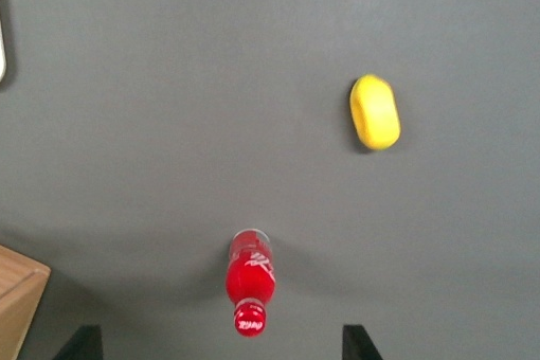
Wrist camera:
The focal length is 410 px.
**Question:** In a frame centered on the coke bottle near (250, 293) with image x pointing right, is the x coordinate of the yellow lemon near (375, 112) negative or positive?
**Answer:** positive

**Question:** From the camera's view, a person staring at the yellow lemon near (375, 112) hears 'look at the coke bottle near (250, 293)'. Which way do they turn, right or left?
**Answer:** left

